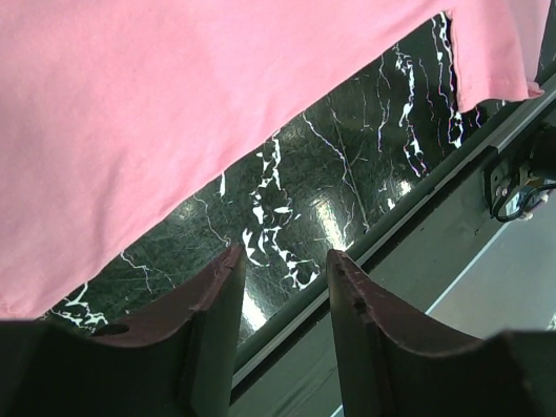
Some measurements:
Operator: Estimate the extra distance from the camera to pixel (2, 263) compared with pixel (446, 348). Use cm.
Robot: 14.1 cm
Operator: Estimate the extra distance from the camera to pixel (543, 273) compared with pixel (494, 26). Use cm.
Robot: 29.9 cm
Operator: Estimate the extra distance from the camera to pixel (358, 53) compared with pixel (287, 8). Use cm.
Robot: 4.4 cm
Operator: Could you check if pixel (189, 262) is closer to the camera than 44 cm? Return a boolean.
Robot: True
Operator: Quick check: how far is pixel (358, 53) from pixel (189, 262) in cm?
Robot: 18.8 cm
